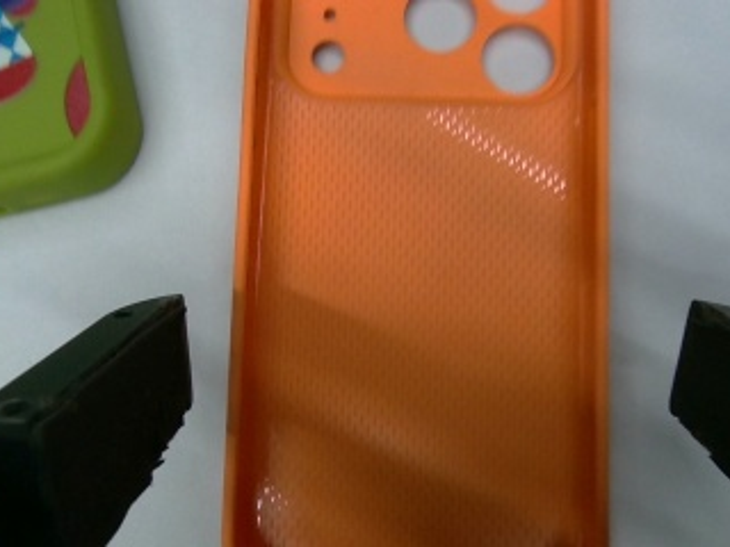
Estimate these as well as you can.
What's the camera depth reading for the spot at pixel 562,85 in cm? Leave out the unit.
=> 10.7
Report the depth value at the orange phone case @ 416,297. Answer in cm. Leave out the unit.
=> 10.6
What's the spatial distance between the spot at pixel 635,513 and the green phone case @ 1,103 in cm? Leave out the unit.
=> 15.7
